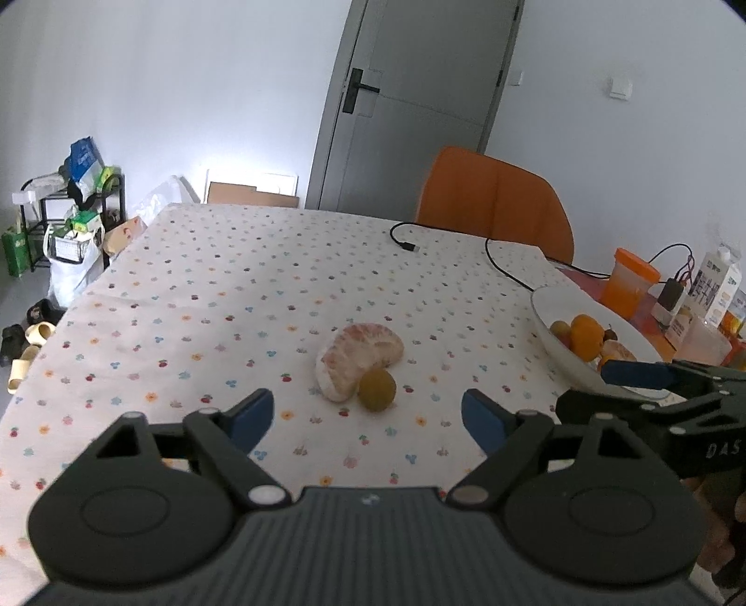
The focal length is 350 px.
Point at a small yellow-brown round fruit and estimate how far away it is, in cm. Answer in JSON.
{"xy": [376, 396], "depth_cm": 21.7}
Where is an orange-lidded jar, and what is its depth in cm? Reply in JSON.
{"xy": [630, 284], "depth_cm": 48.8}
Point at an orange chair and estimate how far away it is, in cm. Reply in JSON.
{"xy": [494, 205], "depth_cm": 83.4}
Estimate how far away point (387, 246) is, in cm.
47.8
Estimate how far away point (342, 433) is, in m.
0.204
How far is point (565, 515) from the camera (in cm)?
4.8
